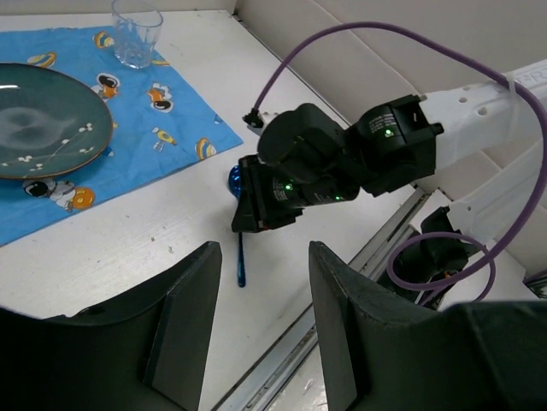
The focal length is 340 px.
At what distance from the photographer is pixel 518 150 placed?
26.35 inches

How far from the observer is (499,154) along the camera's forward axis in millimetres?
695

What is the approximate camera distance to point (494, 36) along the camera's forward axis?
618 mm

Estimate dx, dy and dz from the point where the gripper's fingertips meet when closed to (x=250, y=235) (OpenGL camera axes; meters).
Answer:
(-0.032, -0.023, -0.364)

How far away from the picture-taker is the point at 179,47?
2.346ft

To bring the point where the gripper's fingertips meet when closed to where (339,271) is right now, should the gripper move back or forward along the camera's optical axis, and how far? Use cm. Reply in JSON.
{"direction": "back", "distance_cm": 4.7}

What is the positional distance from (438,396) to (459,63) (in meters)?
0.792

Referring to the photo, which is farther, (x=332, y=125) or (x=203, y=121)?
(x=203, y=121)

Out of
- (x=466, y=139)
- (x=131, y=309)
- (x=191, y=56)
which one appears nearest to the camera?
(x=131, y=309)

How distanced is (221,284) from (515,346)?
0.438 meters

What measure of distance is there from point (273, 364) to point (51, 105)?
480mm

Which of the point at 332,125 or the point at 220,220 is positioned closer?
the point at 332,125

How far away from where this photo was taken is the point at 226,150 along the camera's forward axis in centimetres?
59.7

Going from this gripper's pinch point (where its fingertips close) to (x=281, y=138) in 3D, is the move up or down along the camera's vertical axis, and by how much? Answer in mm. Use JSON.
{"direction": "up", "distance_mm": 84}

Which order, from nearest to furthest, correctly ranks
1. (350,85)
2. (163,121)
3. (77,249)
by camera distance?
1. (77,249)
2. (163,121)
3. (350,85)

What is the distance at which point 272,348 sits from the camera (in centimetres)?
43.0

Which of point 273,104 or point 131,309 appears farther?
point 273,104

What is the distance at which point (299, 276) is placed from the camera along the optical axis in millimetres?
508

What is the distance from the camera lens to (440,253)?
508mm

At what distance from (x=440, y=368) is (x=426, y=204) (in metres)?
0.783

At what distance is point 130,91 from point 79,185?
0.720ft

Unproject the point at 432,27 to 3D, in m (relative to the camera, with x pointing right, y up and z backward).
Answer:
(0.320, 0.371, -0.674)

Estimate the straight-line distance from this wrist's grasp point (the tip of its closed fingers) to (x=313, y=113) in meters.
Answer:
0.199

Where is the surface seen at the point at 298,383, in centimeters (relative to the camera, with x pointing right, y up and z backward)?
(2.8, -21.2, -40.8)

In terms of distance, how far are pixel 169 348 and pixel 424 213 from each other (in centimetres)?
73.5

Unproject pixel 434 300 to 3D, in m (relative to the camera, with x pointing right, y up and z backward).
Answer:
(0.284, -0.162, -0.594)

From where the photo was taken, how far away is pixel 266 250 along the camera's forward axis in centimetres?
51.0
